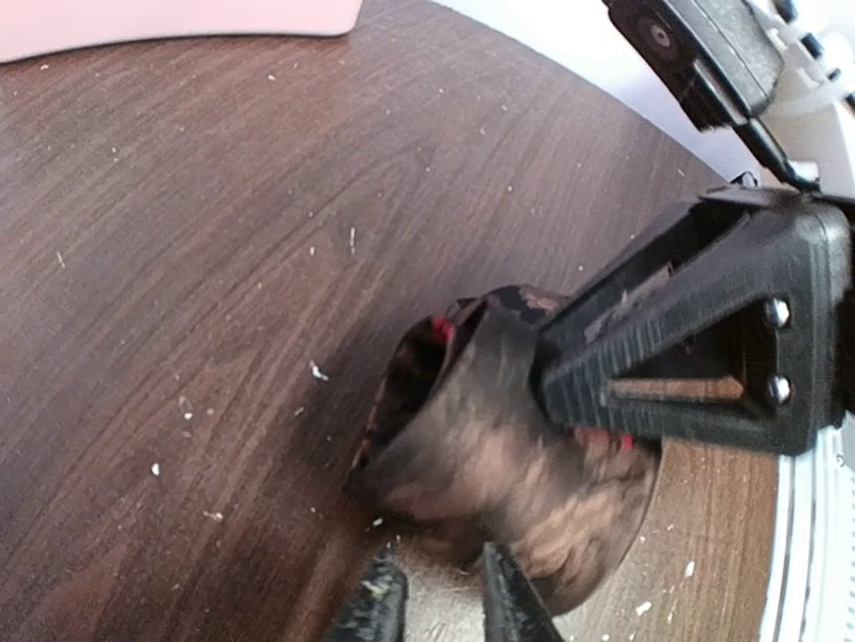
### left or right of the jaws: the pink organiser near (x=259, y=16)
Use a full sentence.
Compared with the jaws, the pink organiser near (x=259, y=16) is off to the left.

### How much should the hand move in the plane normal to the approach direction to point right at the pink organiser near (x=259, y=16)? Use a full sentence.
To center the pink organiser near (x=259, y=16) on the tool axis, the gripper moves 12.8 centimetres left and 18.3 centimetres up.

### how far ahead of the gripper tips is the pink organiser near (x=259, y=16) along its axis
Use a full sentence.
The remaining forward travel before the fingers are even with the pink organiser near (x=259, y=16) is 24.2 centimetres.

